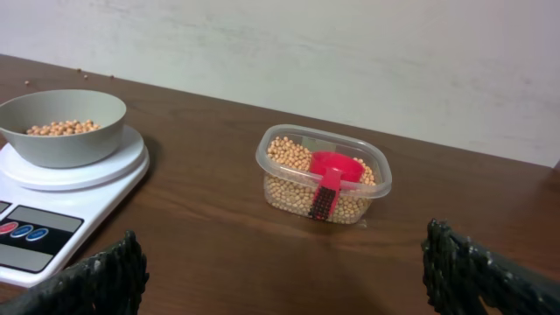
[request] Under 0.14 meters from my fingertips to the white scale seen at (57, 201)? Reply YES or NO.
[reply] NO
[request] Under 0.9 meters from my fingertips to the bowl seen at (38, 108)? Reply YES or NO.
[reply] YES
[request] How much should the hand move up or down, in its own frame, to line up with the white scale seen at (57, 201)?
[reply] down by 0.086 meters
